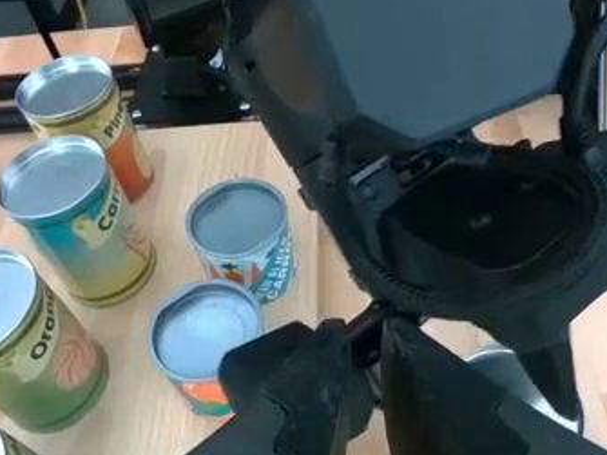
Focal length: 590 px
Operator: After going 12 cm forward, am I still short of the pale-blue-topped can seen at column 238, row 214?
(A) No
(B) Yes
Robot: B
Operator: In which direction and by how much should the end effector translate sideways to align with the tomato can seen at column 211, row 319?
(A) right: 6.5 cm
(B) left: 6.5 cm
Robot: B
Operator: Is the gripper currently to the right of the pale-blue-topped can seen at column 238, row 214, so that it must move left?
(A) No
(B) Yes
Robot: B
